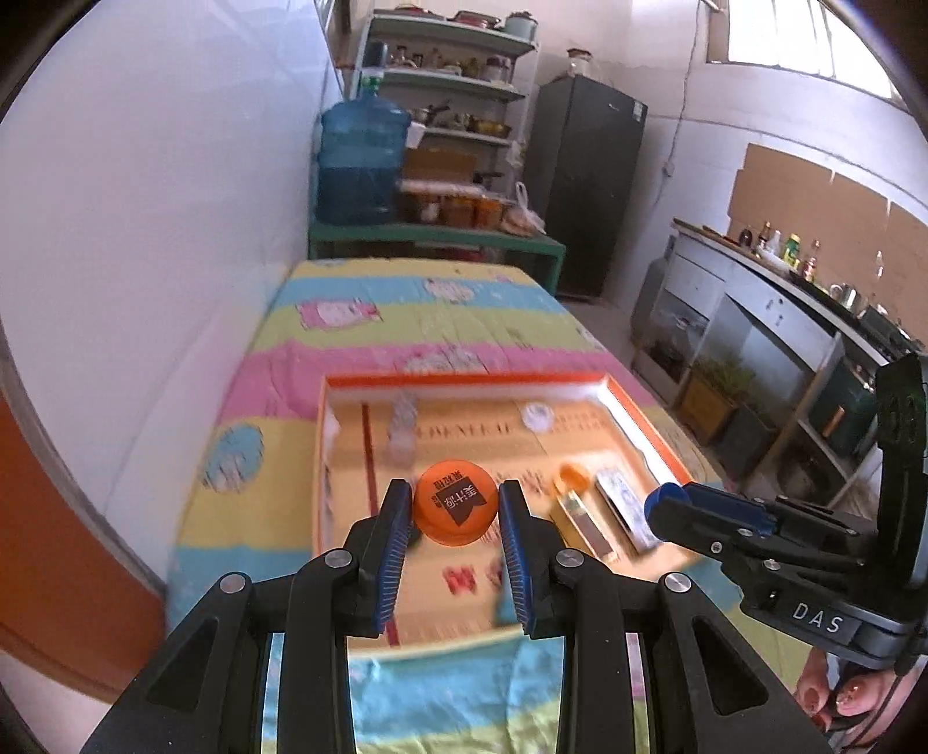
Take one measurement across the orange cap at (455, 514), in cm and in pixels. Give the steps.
Actual size ≈ 3.0 cm
Opposite edges: (455, 460), (455, 546)
Size in the image = 546 − 460 = 86 px
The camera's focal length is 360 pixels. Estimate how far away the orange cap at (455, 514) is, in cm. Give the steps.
Depth = focal length × actual size / size in the image = 360 × 3.0 / 86 = 12.6 cm
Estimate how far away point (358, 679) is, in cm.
14.4
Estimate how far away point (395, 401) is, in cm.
32.9
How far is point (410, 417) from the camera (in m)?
0.288
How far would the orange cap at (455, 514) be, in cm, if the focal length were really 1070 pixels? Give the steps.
Depth = focal length × actual size / size in the image = 1070 × 3.0 / 86 = 37.3 cm
